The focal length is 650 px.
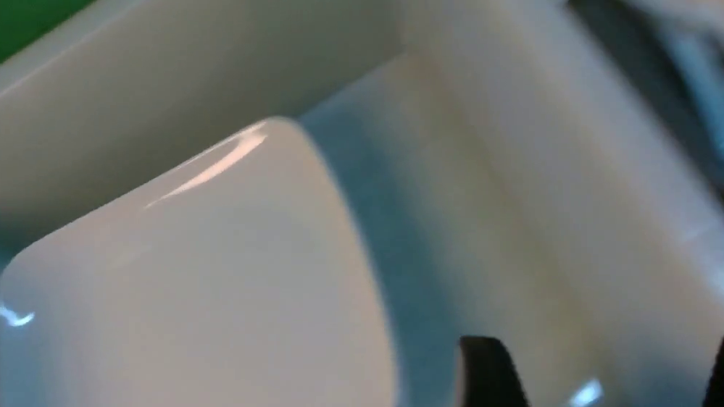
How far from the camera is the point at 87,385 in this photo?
41.1 centimetres

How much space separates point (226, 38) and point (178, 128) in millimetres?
82

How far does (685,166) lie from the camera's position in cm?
25.3

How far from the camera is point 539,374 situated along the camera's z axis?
372 millimetres

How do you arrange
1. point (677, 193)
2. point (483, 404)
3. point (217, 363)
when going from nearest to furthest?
point (483, 404), point (677, 193), point (217, 363)

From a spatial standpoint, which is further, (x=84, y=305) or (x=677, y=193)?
(x=84, y=305)

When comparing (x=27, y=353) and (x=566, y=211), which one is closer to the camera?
(x=566, y=211)

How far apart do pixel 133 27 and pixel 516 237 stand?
27.5cm

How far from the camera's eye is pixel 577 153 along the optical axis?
29.9 centimetres

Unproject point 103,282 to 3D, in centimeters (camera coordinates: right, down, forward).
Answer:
(-17.5, 5.4, 44.1)

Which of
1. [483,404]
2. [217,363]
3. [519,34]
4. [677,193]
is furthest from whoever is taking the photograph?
[217,363]

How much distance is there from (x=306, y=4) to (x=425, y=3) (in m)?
0.083

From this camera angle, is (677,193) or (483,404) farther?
(677,193)

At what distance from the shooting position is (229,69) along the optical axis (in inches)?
18.43

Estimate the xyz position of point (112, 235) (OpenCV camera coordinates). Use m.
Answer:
(-0.173, 0.022, 0.452)

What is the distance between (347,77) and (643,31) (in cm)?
22.1

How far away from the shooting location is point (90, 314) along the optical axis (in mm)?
433

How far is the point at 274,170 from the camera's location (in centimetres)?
43.8

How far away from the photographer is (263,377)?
15.22 inches

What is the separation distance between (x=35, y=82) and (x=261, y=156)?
0.483ft

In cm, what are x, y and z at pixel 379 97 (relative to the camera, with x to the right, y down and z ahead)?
(1.3, -8.0, 49.7)

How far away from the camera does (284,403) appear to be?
37.6 centimetres

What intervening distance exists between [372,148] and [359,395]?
18.8 cm
